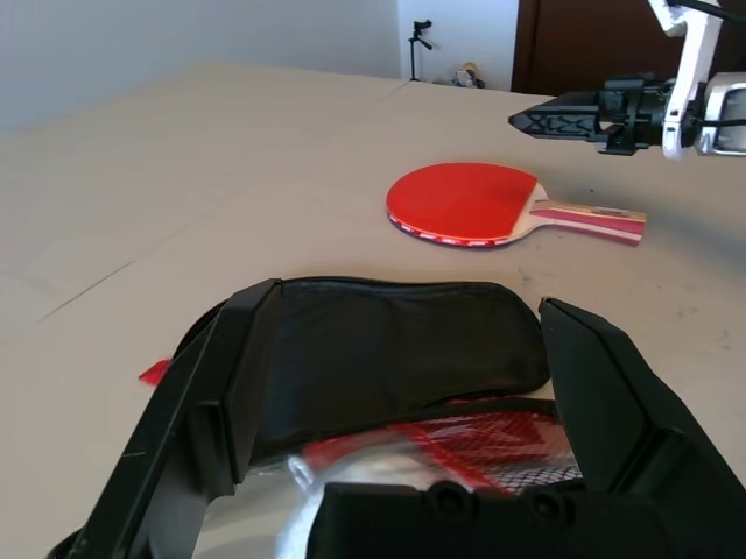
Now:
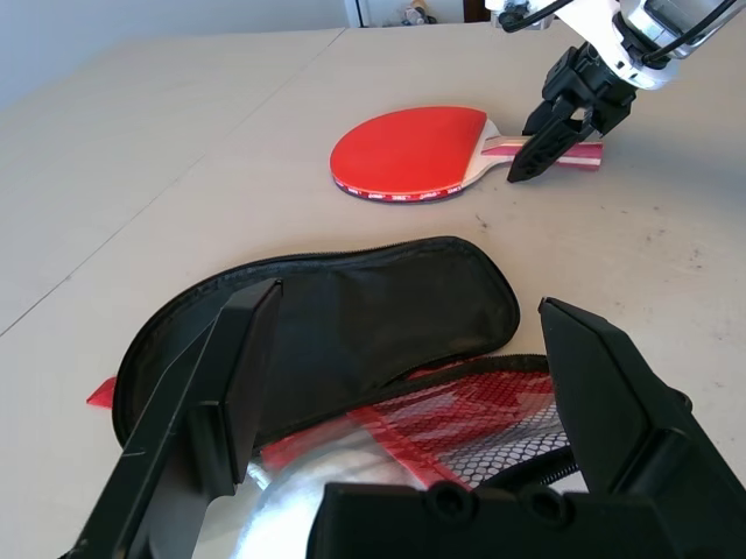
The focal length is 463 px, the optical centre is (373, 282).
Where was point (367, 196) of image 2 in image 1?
[419, 235]
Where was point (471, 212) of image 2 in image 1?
[514, 265]
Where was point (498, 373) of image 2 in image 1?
[530, 412]
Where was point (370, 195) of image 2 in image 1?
[421, 234]
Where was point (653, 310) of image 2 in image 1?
[681, 380]
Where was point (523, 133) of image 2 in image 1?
[571, 201]
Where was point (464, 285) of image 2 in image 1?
[504, 329]
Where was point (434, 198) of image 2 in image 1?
[481, 246]
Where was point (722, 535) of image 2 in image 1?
on the gripper
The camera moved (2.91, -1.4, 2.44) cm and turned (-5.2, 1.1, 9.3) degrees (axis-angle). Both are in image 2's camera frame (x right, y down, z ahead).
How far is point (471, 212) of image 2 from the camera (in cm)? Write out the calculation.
In image 1: (514, 265)
Lens distortion: small
With the camera's turn undone = (514, 265) rotated by (5.2, -1.1, -9.3) degrees = (498, 201)
Disparity in x = 498 - 471 = 27 px
Pixels from centre = 498 - 373 = 125 px
Depth = (focal length * move right - pixels from centre * move ahead) / disparity = (463 * 2.91 - 125 * 2.44) / 27 = (1347.33 - 305) / 27 = 1042.33 / 27 = 38.6 cm
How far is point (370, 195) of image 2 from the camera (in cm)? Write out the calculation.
In image 1: (421, 234)
Lens distortion: small
With the camera's turn undone = (421, 234) rotated by (5.2, -1.1, -9.3) degrees = (401, 185)
Disparity in x = 401 - 370 = 31 px
Pixels from centre = 401 - 373 = 28 px
Depth = (focal length * move right - pixels from centre * move ahead) / disparity = (463 * 2.91 - 28 * 2.44) / 31 = (1347.33 - 68.32) / 31 = 1279.01 / 31 = 41.3 cm
